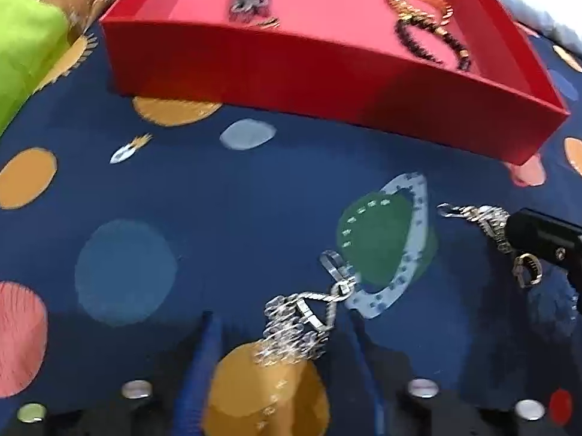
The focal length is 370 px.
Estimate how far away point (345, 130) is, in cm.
17.9
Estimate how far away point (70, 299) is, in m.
0.124
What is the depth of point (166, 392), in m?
0.075
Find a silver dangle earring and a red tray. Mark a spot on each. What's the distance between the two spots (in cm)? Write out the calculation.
Silver dangle earring: at (296, 335), depth ≈ 13.1 cm
Red tray: at (336, 62), depth ≈ 14.8 cm
Gap in the image plane ≈ 11.2 cm
Depth gap = 14.8 − 13.1 = 1.7 cm
Total distance = √(gap in the image plane² + depth gap²) = √(11.2² + 1.7²) = 11.3 cm
